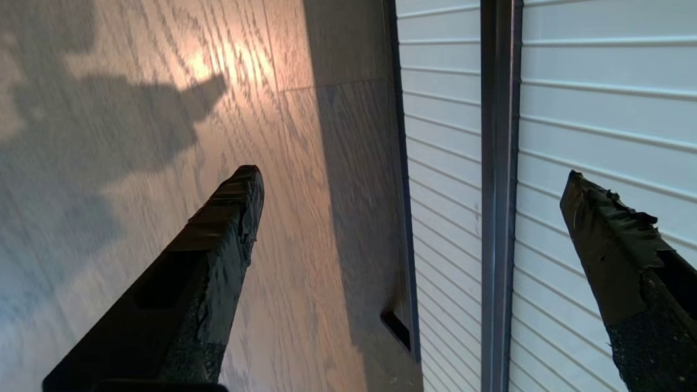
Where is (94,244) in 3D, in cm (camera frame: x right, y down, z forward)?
(-25.4, 4.9, 43.8)

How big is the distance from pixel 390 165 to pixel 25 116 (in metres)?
0.37

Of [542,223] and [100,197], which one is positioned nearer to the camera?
[542,223]

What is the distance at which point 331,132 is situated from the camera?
499mm

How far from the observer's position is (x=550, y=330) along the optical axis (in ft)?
0.87

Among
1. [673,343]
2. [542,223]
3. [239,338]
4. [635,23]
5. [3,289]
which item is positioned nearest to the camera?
[673,343]

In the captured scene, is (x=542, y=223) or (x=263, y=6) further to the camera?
(x=263, y=6)

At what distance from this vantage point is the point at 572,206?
0.12 meters

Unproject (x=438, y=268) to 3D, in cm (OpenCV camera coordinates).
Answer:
(8.6, 7.0, 39.8)

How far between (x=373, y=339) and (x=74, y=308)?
1.221ft

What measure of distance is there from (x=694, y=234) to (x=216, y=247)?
194mm

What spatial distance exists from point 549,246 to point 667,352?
0.627 ft

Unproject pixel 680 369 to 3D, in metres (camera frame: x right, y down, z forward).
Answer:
(0.058, 0.030, 0.069)

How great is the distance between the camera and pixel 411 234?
1.472 ft

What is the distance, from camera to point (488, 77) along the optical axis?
0.25 m

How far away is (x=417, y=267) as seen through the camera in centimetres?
44.5

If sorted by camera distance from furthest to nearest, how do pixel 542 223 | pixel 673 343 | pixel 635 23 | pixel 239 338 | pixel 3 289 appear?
pixel 239 338, pixel 3 289, pixel 542 223, pixel 635 23, pixel 673 343

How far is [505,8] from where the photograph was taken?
229mm

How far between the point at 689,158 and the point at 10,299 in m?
0.55

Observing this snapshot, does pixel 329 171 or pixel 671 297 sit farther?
pixel 329 171

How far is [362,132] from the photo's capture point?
0.51 metres

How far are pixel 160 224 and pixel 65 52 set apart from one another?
178 mm

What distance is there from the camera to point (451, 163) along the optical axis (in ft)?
1.09
